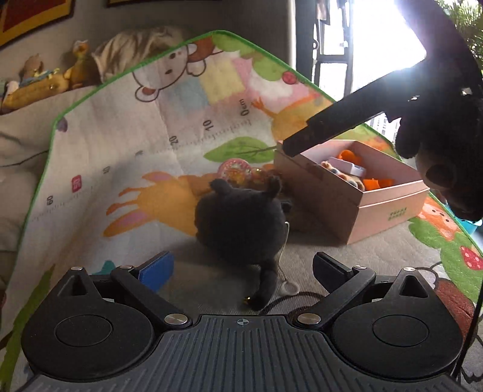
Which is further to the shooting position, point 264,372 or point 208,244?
point 208,244

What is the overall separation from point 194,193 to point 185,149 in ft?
0.747

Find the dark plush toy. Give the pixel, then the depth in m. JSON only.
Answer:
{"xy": [242, 229], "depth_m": 0.187}

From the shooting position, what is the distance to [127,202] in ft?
0.948

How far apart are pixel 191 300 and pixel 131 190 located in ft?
0.721

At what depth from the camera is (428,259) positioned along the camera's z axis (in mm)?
208

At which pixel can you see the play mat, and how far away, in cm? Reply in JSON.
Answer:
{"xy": [121, 136], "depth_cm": 54.4}

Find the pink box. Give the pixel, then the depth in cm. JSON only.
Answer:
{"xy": [390, 196], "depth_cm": 22.8}

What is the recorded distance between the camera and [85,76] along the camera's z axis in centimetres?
83.6

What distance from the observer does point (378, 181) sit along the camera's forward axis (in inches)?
13.70

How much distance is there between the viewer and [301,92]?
0.543m

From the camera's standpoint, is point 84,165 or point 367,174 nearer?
point 367,174

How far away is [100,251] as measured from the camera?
0.201 meters

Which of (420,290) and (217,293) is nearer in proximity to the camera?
(420,290)

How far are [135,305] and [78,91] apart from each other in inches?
48.38

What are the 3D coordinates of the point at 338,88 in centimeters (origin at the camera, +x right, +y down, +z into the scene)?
(133.1, -152.8, 265.9)

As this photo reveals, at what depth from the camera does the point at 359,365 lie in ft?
0.126

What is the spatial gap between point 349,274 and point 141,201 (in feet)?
0.895

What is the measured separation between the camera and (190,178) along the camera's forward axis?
37.5 cm

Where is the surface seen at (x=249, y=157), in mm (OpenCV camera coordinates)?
(17, -91, 487)
